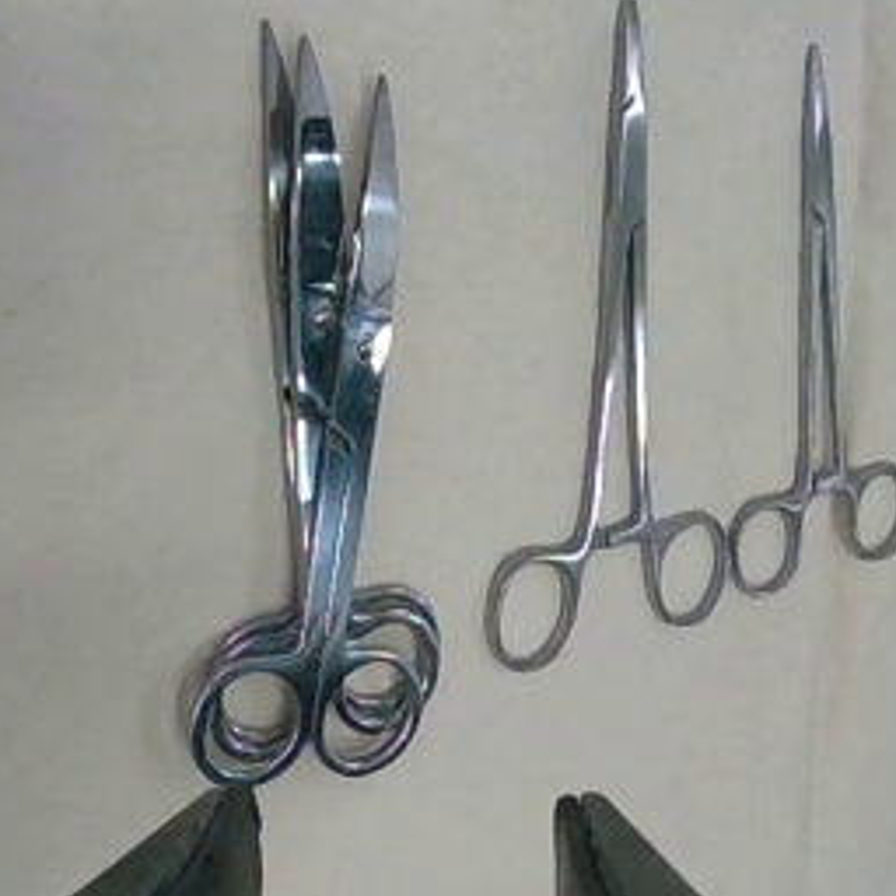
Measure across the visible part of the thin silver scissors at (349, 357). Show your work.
Physical size ≈ 12.7 cm
Edges: (308, 746), (379, 81)
Apparent size = √((379 - 308)² + (746 - 81)²) = 669 px
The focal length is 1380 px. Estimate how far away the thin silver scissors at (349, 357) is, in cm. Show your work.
Distance from the camera = focal length × physical size / apparent size = 1380 × 12.7 / 669 = 26.2 cm
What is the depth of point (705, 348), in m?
0.313
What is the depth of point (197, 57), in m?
0.231
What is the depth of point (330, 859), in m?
0.301
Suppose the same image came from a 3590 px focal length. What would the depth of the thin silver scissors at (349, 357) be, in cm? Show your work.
Distance from the camera = focal length × physical size / apparent size = 3590 × 12.7 / 669 = 68.2 cm
